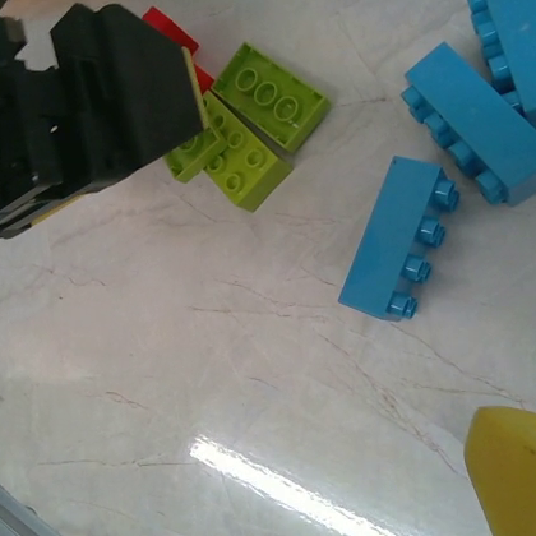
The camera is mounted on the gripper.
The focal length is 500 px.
how far forward must the claw go to be level with the lime green brick near [266, 92]
Options: 20.8 centimeters | 35.2 centimeters

20.8 centimeters

how far forward must the claw go to be level with the light blue brick near [498, 149]
Options: 11.0 centimeters | 16.0 centimeters

11.0 centimeters

In the end effector frame, what up/down move lines me up with the light blue brick near [498, 149]?
Options: 2.4 centimeters down | 2.4 centimeters up

2.4 centimeters up

Does the lime green brick near [266, 92] lie on the left-hand or right-hand side of the gripper?
Options: left | right

right

The lime green brick near [266, 92] - up or down from the tool axis in the wrist image?
Options: up | down

up

